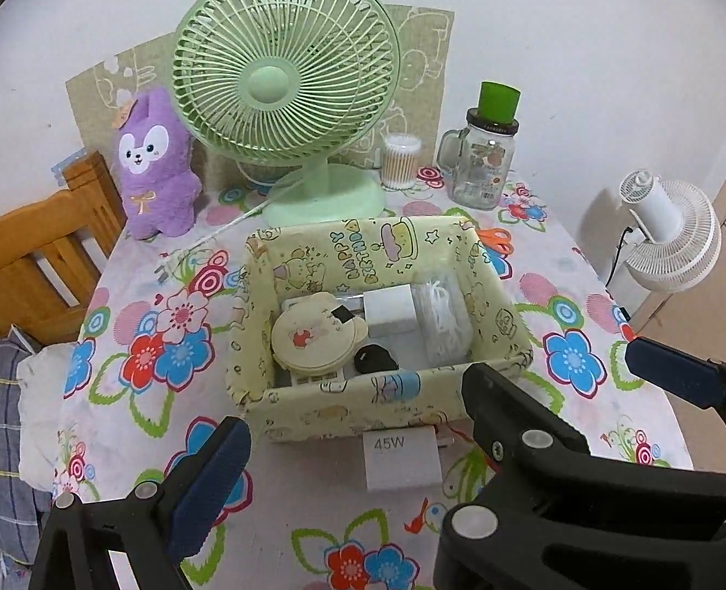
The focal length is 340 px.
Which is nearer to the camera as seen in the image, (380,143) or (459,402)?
(459,402)

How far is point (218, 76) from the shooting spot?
217mm

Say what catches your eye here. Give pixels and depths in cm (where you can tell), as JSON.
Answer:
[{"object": "purple plush", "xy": [155, 163], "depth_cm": 36.0}, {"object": "glass jar mug", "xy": [484, 163]}, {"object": "green desk fan", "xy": [285, 87], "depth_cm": 23.1}, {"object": "cotton swab tub", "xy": [401, 160], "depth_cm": 45.3}, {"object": "wooden chair", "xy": [27, 266]}, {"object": "white plug block", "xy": [391, 307], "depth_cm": 29.8}]

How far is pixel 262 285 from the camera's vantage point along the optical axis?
276mm

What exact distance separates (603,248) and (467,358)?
33.08 inches

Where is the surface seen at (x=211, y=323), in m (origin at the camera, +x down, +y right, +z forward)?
(0.028, -0.162, 0.330)

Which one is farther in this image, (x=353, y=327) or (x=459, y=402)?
(x=353, y=327)

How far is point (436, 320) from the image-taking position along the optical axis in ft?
0.905

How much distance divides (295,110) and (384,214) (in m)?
0.218

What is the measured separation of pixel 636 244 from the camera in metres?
0.552

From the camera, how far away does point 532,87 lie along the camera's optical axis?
1.458 feet

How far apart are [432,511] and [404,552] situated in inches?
1.55

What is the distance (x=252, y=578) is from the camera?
0.175m

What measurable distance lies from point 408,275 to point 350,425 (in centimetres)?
15.9

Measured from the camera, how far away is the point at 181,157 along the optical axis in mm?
381

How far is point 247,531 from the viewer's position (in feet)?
0.659

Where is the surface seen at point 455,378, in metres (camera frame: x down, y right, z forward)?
(0.049, 0.055, 0.187)

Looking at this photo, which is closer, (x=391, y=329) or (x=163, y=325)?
(x=391, y=329)
